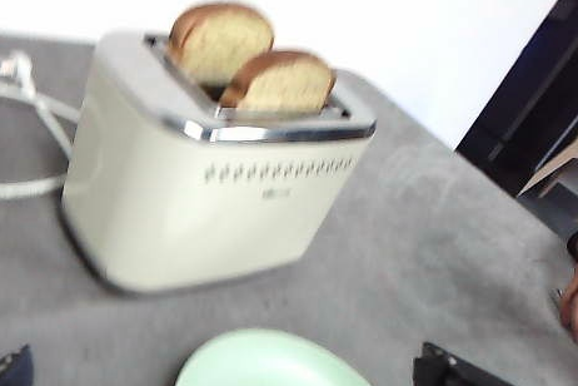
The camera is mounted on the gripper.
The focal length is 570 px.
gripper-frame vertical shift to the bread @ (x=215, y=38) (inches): up 2.8
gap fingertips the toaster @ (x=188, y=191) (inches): 11.9
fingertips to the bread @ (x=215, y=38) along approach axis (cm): 38.4
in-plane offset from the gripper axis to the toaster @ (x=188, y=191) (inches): left 1.1, down 1.4
